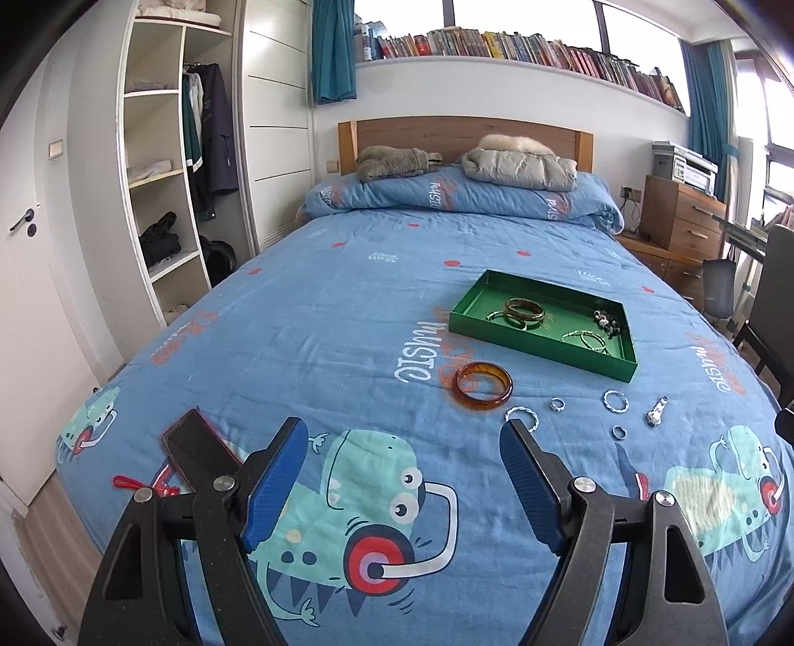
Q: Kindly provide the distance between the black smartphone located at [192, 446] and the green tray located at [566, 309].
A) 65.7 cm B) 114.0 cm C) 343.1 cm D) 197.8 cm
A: A
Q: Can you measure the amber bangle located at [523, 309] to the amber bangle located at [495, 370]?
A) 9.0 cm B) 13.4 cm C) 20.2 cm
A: C
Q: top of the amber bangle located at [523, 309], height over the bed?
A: 1.6 cm
